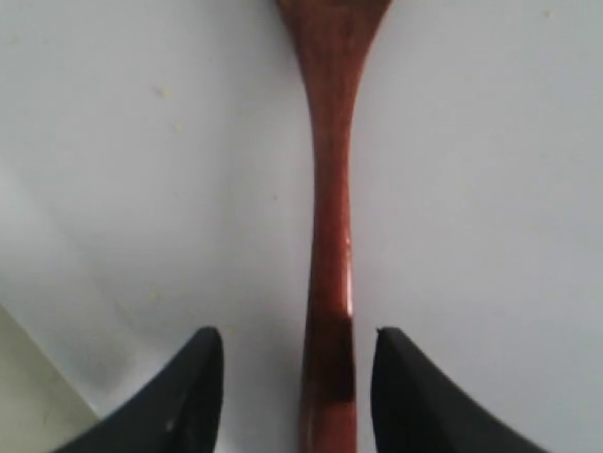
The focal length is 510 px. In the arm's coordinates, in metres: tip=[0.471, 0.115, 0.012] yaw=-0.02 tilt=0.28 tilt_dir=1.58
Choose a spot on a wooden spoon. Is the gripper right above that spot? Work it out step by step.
Wooden spoon: at (332, 31)
Where the gripper would land: (301, 357)
Gap right in the picture: about 0.005 m
Gap up in the picture: about 0.078 m
Picture right, in the arm's axes = (cos(yaw), sin(yaw)) = (cos(-0.02), sin(-0.02)) = (1.000, -0.020)
Picture up, in the arm's axes = (-sin(yaw), cos(yaw)) = (0.020, 1.000)
Move = gap right * picture right + gap up * picture up = 0.005 * (1.000, -0.020) + 0.078 * (0.020, 1.000) = (0.007, 0.078) m
Target = tip + move = (0.471, 0.115) + (0.007, 0.078) = (0.478, 0.193) m
Length of the move = sqrt(0.007^2 + 0.078^2) = 0.078 m
Lined up (within 0.02 m)? 0.078 >= 0.02, so no
